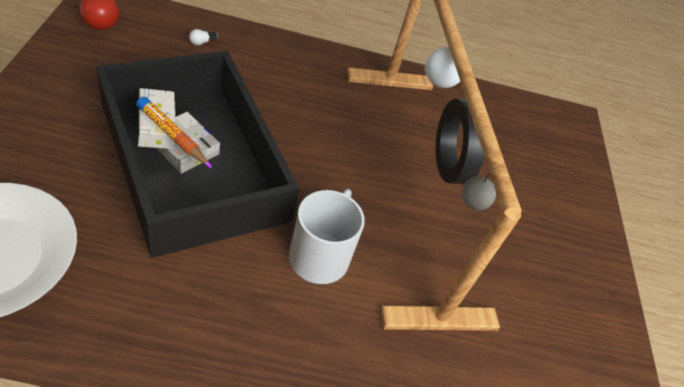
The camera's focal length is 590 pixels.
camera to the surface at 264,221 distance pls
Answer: 815 millimetres
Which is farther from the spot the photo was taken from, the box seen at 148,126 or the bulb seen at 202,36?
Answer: The bulb
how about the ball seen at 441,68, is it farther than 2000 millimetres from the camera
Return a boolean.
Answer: False
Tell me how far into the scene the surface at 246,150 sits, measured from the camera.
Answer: 915 millimetres
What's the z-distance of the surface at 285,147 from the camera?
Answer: 940 millimetres
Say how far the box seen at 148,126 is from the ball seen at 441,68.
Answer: 414 millimetres
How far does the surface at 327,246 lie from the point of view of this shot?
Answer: 725 millimetres
